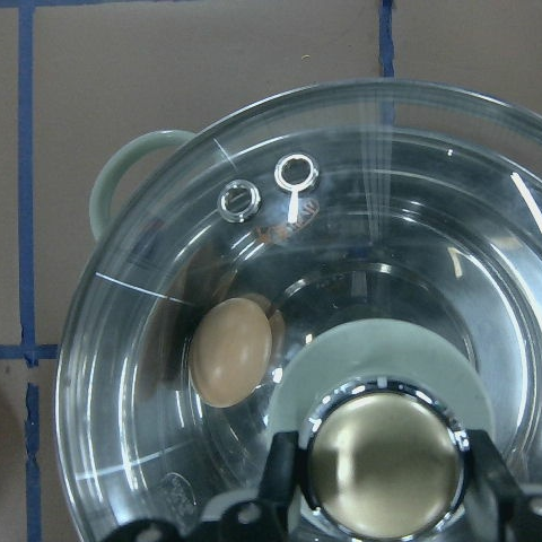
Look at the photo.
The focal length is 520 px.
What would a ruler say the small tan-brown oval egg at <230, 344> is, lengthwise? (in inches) I'd say 2.2 in.
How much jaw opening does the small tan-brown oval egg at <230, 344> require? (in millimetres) It's about 39 mm across.
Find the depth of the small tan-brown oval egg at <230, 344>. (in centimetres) Maybe 26.7 cm.
